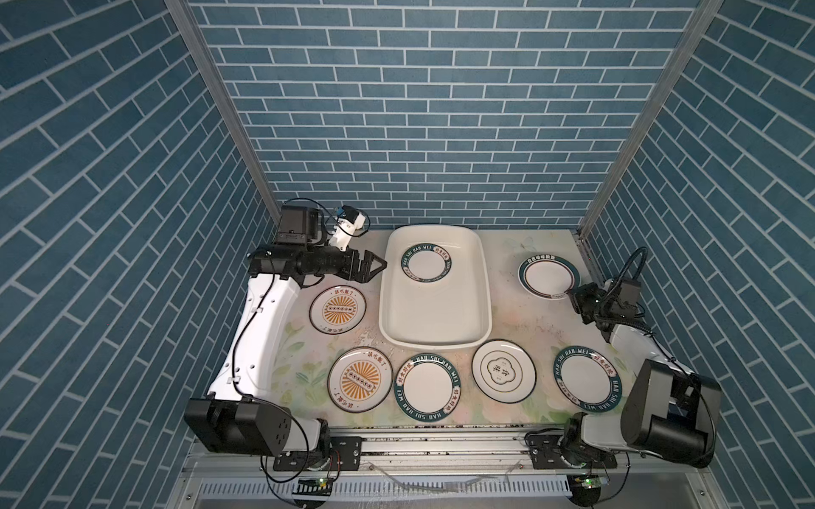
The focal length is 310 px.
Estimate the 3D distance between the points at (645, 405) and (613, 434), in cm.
13.8
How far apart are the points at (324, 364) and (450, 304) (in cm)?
42.2
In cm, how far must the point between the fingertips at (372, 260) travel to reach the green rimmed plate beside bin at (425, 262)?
41.0
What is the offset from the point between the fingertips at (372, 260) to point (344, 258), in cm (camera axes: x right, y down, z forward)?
-4.2, -0.6, -9.3
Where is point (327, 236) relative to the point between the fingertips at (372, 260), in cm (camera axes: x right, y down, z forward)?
-7.6, -4.9, -9.2
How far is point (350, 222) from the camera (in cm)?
64.3
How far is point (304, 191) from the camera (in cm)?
113.2
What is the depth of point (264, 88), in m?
0.86
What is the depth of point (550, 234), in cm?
123.9
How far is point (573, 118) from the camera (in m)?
0.93
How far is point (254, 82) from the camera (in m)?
0.84
